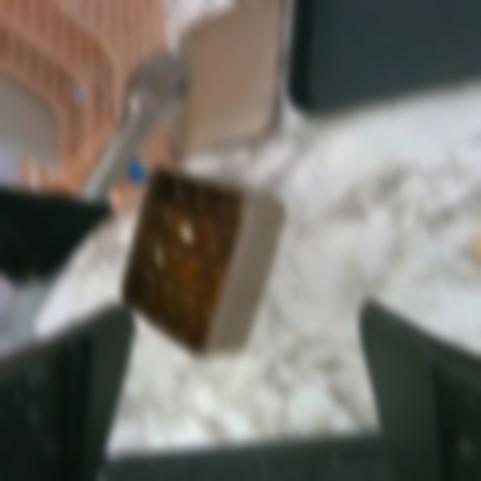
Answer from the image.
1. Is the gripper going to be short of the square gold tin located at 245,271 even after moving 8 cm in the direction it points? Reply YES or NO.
YES
